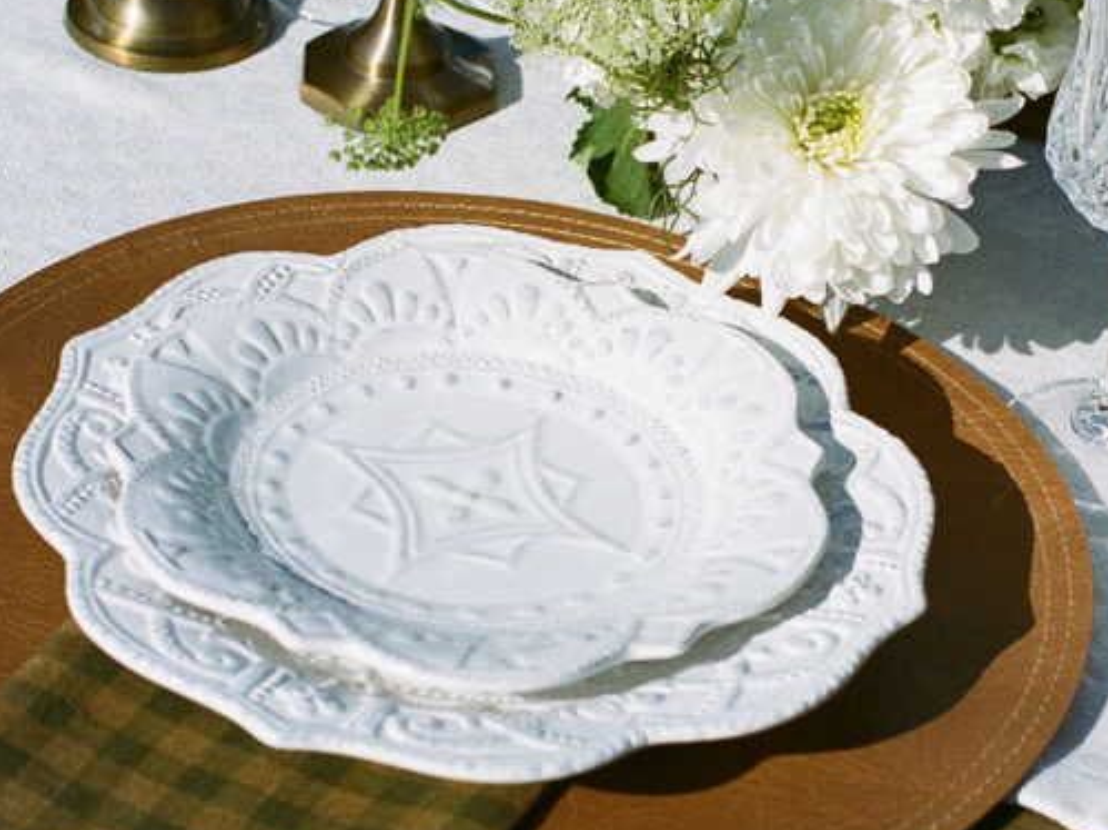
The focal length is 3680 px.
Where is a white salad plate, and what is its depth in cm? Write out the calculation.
Position in the image: (458, 724)
Edge pixels: (21, 507), (922, 595)
Span in pixels = √((922 − 21)² + (595 − 507)²) = 905 px
Real span ≈ 24.8 cm
Distance = focal length × real span ÷ span in pixels = 3680 × 24.8 ÷ 905 = 100.8 cm
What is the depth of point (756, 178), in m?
1.112
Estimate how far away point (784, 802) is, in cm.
99.9
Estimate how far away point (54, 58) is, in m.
1.308
